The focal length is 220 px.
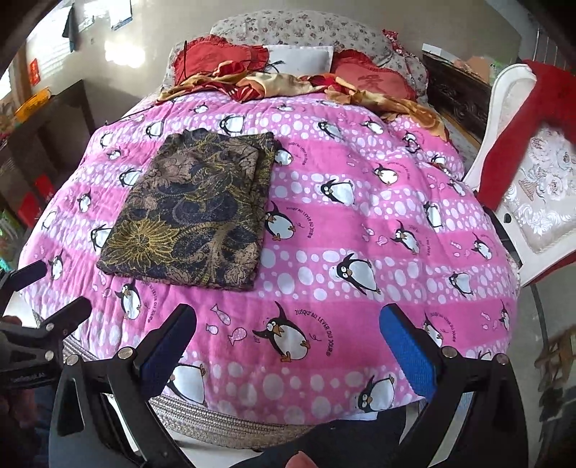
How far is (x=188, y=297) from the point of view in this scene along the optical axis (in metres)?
0.220

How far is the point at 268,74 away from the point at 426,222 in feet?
1.644

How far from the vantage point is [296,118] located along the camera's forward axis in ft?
1.198

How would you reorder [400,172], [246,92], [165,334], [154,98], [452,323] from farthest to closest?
1. [154,98]
2. [246,92]
3. [400,172]
4. [452,323]
5. [165,334]

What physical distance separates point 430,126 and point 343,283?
0.549 m

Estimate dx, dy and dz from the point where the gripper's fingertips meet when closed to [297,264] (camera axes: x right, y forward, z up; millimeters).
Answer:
(10, 121, 11)

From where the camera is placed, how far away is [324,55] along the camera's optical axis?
27.47 inches

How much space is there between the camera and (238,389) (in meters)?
0.164

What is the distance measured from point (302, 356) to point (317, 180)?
0.247 meters

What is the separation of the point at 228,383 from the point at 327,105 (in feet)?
1.712

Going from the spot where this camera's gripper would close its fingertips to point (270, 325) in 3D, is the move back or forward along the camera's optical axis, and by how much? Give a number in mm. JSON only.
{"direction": "forward", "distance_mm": 78}

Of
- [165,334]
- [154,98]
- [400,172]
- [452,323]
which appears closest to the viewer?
[165,334]

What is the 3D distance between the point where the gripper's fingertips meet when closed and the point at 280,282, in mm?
108

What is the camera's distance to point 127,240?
0.231 meters

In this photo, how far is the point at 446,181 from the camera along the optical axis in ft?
1.152

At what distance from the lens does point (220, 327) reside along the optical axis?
0.203m

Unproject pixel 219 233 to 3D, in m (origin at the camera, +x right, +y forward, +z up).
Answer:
(-0.072, 0.224, 0.008)

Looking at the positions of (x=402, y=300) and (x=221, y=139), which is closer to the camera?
(x=402, y=300)

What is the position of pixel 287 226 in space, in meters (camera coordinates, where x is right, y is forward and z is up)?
(-0.002, 0.279, 0.020)

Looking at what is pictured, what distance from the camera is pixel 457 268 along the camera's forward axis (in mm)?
280

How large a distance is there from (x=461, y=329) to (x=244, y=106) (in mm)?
569

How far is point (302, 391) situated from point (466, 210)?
0.422 m

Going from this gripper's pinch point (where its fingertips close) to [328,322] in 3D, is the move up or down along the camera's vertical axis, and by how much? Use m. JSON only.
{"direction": "down", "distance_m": 0.045}

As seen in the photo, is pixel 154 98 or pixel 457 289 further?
pixel 154 98

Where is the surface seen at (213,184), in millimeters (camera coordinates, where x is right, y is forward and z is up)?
(-95, 264, 73)

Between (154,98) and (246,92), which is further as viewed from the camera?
(154,98)

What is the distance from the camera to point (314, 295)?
0.228m
